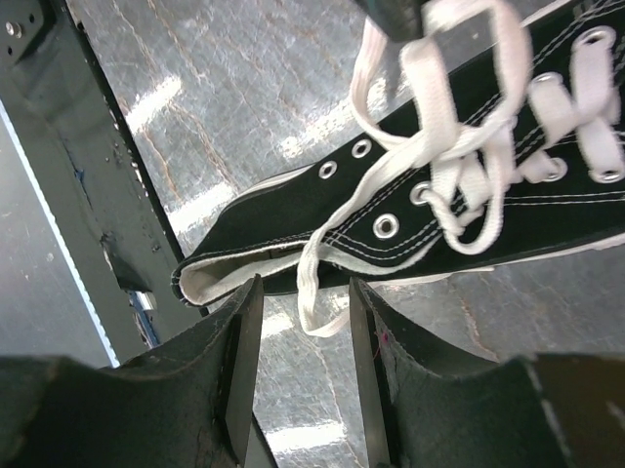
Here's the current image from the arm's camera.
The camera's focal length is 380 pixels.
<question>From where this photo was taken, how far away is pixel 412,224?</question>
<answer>13.4 centimeters</answer>
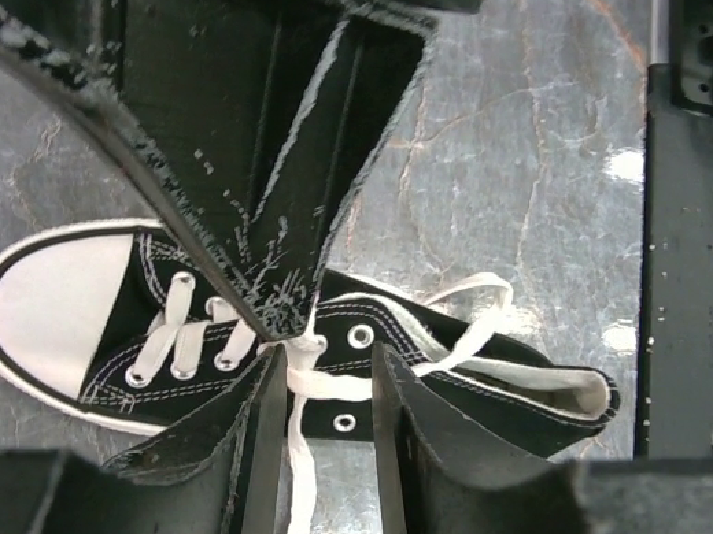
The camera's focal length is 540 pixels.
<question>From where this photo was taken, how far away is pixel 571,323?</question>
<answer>28.9 centimeters</answer>
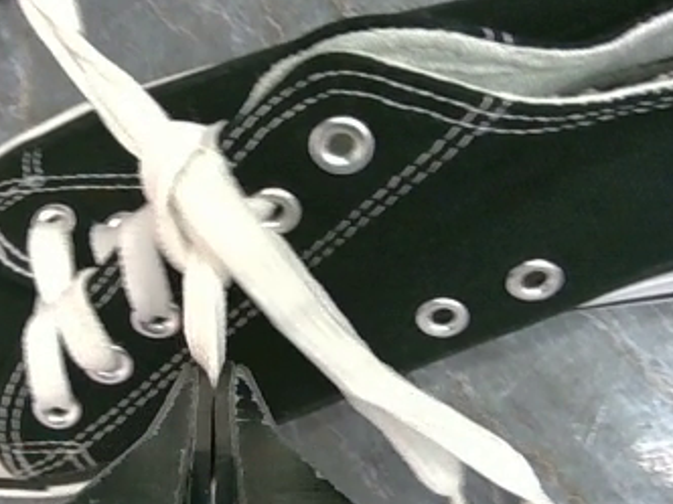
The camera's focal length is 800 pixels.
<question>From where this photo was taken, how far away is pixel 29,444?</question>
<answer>16.5 centimeters</answer>
